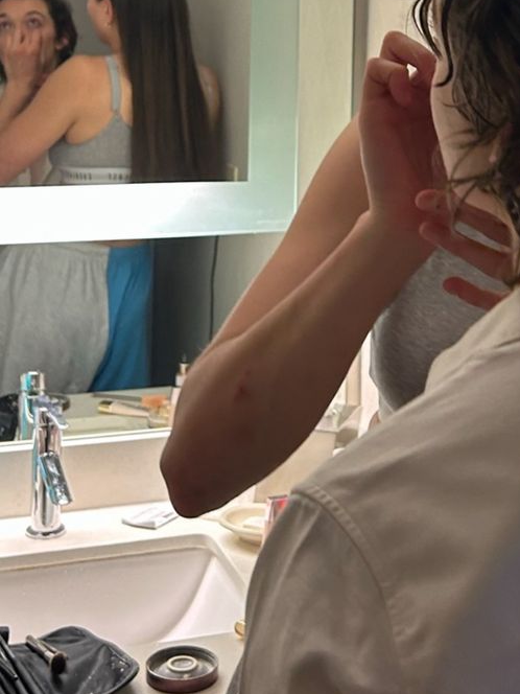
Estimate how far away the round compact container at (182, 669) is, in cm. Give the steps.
Edge pixels: (145, 669), (218, 669)
Real span ≈ 8.4 cm
Span in the image = 218 - 145 = 73 px
Focal length ≈ 1230 px
Depth = focal length × real span / span in the image = 1230 × 8.4 / 73 = 141.5 cm
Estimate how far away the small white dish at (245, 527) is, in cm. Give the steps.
Edge pixels: (217, 520), (266, 520)
Real span ≈ 7.3 cm
Span in the image = 266 - 217 = 49 px
Depth = focal length × real span / span in the image = 1230 × 7.3 / 49 = 183.2 cm
